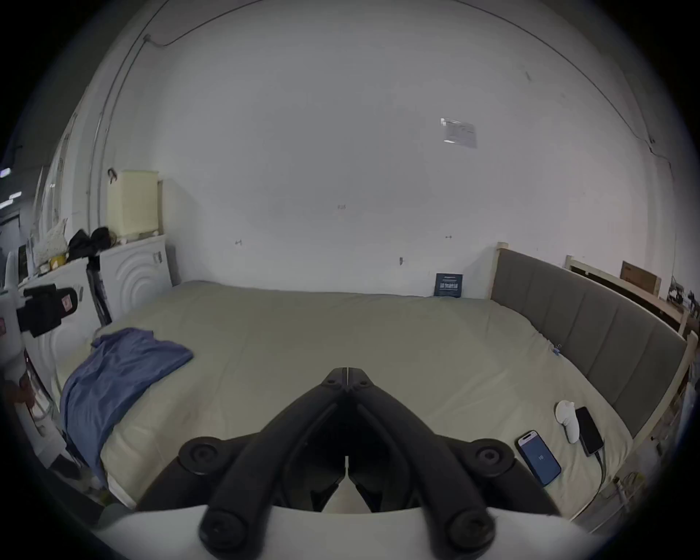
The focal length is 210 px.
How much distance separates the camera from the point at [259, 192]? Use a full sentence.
In this image, the depth of the point at [259, 192] is roughly 1100 mm.
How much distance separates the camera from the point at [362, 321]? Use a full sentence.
In this image, the depth of the point at [362, 321] is roughly 869 mm.
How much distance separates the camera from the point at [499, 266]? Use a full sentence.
In this image, the depth of the point at [499, 266] is roughly 1034 mm.
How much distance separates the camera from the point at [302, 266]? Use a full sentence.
In this image, the depth of the point at [302, 266] is roughly 1199 mm.
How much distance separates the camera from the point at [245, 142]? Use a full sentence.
In this image, the depth of the point at [245, 142] is roughly 1010 mm.
